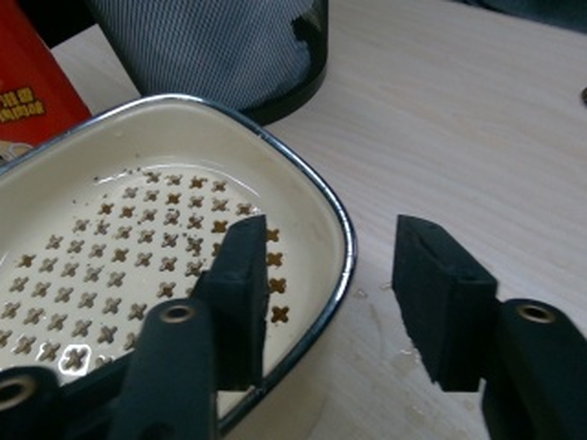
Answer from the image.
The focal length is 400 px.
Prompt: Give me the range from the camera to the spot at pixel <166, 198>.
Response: Its depth is about 17.6 cm.

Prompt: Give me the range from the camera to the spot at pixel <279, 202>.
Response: Its depth is about 16.1 cm.

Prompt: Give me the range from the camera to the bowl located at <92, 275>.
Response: Its depth is about 15.9 cm.

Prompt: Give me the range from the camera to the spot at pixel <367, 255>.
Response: Its depth is about 26.4 cm.

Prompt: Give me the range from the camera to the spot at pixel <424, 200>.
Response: Its depth is about 28.5 cm.

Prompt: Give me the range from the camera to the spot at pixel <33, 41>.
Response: Its depth is about 23.5 cm.

